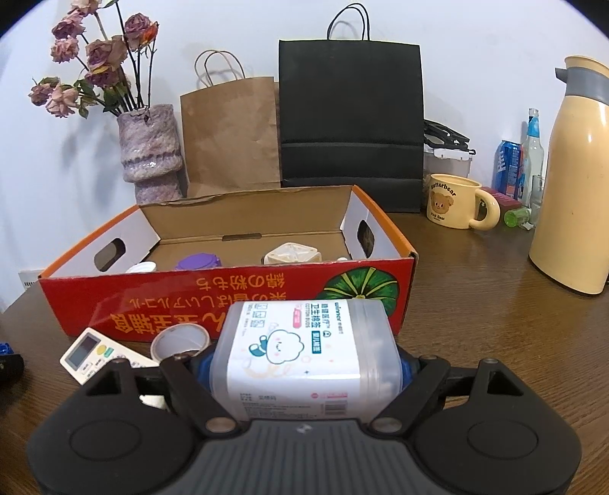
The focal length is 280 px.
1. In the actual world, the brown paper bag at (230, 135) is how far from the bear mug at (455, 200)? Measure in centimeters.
Looks like 41.7cm.
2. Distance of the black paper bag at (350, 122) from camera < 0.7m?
Yes.
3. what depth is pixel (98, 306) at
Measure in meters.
I'd estimate 0.188m.
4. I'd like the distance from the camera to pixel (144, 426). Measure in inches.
Around 1.9in.
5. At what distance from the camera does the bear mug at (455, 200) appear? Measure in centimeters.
It's 39.9cm away.
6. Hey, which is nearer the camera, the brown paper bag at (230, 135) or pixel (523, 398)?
The closer one is pixel (523, 398).
